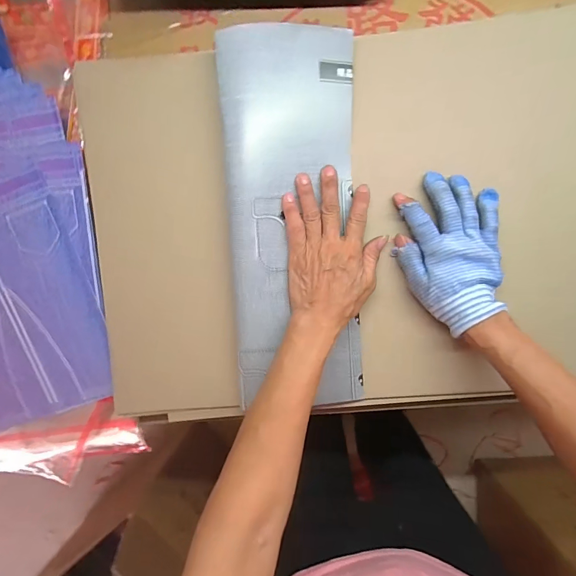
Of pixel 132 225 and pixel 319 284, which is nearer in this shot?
pixel 319 284

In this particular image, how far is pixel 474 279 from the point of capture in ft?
1.148

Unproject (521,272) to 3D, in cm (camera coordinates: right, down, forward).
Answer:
(35.2, -2.3, 54.0)

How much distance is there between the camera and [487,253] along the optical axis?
13.85 inches

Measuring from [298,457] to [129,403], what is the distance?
223 mm

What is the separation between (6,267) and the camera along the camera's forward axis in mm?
420

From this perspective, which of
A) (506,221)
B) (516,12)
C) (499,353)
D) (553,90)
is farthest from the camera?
(506,221)

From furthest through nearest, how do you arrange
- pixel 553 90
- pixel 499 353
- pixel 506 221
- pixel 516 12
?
1. pixel 506 221
2. pixel 553 90
3. pixel 516 12
4. pixel 499 353

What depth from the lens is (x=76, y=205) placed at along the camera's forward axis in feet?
1.315

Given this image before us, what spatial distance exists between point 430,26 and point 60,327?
0.535m

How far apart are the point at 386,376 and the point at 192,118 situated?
1.171 ft

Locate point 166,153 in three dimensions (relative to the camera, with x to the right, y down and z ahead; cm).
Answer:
(-13.6, -15.1, 40.1)

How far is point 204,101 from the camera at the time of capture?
38.6 centimetres

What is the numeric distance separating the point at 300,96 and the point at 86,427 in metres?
0.457

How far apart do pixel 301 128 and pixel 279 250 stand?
0.124 m

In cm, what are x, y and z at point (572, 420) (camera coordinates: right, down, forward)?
(23.0, 10.7, 28.9)

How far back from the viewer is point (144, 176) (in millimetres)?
403

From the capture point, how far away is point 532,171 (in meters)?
0.478

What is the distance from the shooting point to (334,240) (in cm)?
35.7

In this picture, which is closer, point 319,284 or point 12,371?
point 319,284

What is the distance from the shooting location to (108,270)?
1.337 feet

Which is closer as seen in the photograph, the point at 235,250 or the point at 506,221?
the point at 235,250

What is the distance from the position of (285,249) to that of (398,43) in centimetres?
25.4
